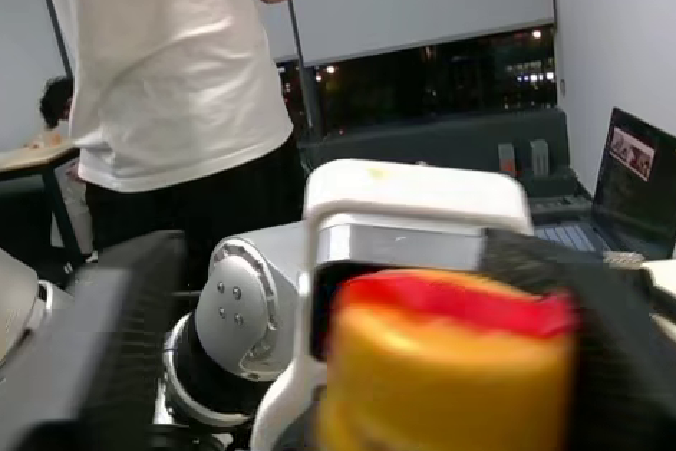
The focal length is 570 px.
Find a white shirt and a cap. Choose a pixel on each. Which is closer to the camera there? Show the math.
White shirt: at (165, 36), depth ≈ 85.6 cm
Cap: at (445, 395), depth ≈ 6.7 cm
Depths: 6.7 < 85.6
Closer to the camera: cap
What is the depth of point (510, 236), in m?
0.107
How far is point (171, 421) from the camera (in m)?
0.313
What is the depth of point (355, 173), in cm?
11.8
